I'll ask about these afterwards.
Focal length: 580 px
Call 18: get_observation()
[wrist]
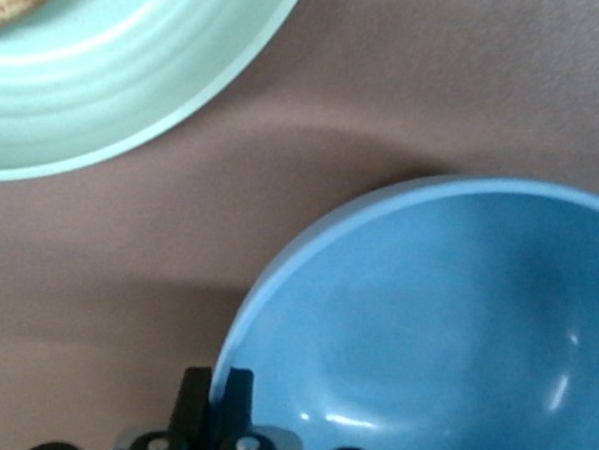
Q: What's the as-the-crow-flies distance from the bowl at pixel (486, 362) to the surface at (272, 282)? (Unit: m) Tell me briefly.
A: About 0.103 meters, straight-line.
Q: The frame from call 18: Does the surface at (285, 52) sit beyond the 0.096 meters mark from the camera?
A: yes
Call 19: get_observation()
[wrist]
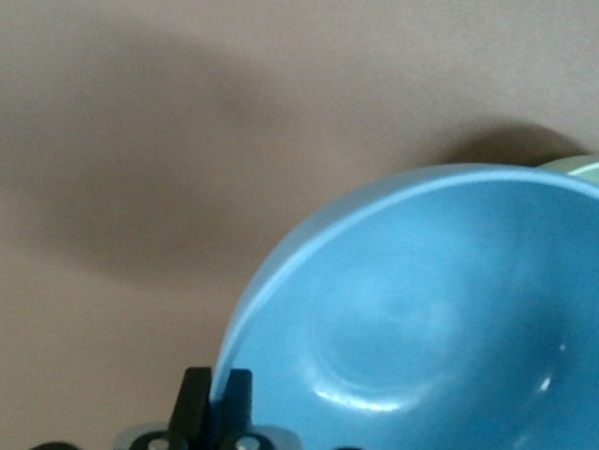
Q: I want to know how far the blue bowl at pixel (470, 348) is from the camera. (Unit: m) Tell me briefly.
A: Approximately 0.210 meters.
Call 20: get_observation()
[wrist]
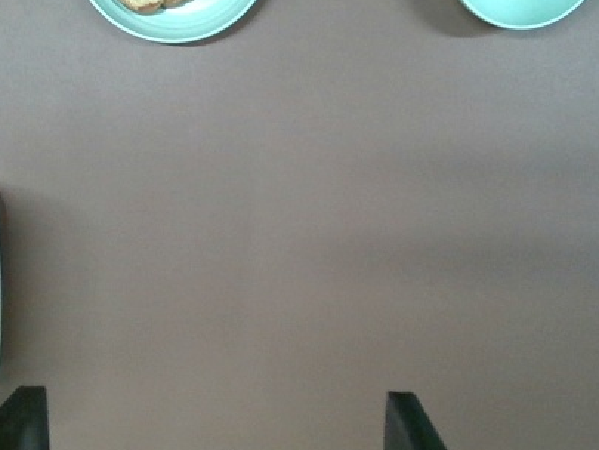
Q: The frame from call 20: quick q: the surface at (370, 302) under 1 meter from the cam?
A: yes
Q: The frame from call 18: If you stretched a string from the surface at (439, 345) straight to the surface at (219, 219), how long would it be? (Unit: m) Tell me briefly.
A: roughly 0.089 meters
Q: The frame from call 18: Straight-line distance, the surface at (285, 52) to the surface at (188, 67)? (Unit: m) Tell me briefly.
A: Straight line: 0.033 meters.
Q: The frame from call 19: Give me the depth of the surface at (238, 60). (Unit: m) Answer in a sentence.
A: It's 0.291 meters away.
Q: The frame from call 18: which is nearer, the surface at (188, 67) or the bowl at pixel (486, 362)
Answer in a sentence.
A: It looks like the surface at (188, 67) is nearer.
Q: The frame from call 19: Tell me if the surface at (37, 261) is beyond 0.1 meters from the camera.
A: yes
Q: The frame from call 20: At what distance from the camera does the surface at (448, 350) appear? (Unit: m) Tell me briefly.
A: About 0.635 meters from the camera.
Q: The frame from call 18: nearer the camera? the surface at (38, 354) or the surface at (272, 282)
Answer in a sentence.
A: That's the surface at (272, 282).
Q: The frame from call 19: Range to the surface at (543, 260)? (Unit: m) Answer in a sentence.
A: The depth is 0.188 meters.
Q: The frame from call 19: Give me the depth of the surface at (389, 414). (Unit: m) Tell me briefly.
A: Close to 0.212 meters.
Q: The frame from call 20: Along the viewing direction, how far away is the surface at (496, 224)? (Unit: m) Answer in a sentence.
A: The depth is 0.606 meters.
